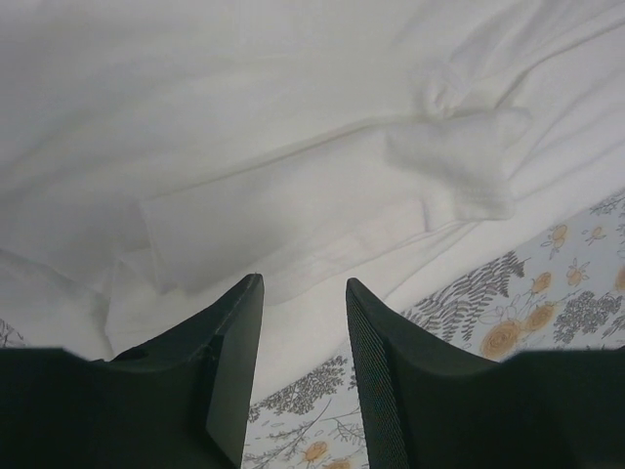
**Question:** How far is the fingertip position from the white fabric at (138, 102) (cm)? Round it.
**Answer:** 10 centimeters

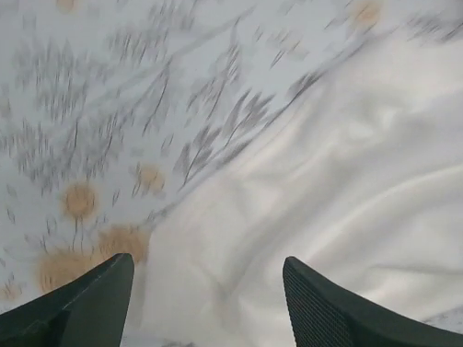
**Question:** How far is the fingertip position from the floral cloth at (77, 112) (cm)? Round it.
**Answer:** 12 centimeters

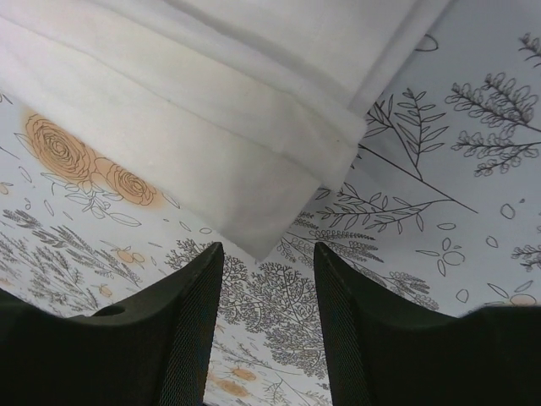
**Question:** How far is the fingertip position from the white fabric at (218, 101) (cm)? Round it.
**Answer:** 7 centimeters

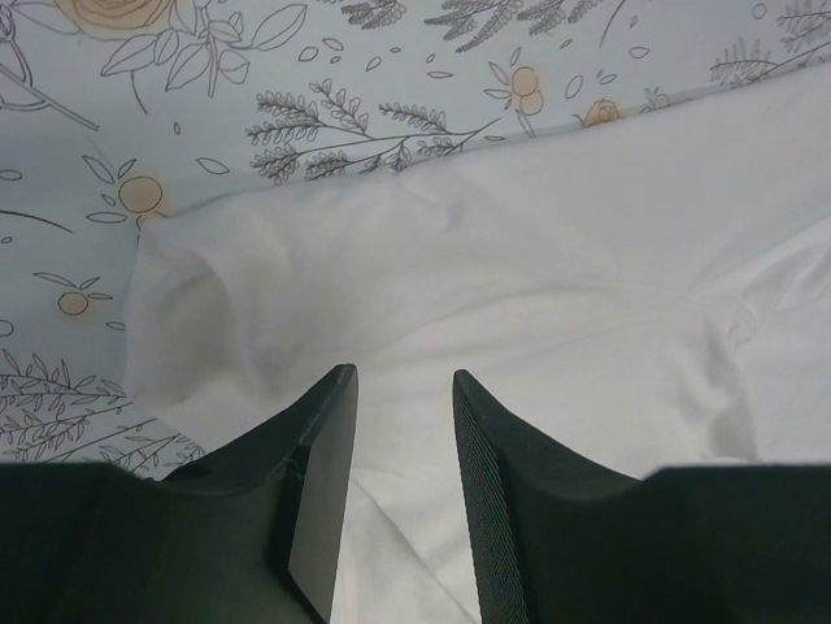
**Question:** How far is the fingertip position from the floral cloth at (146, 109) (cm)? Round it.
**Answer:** 11 centimeters

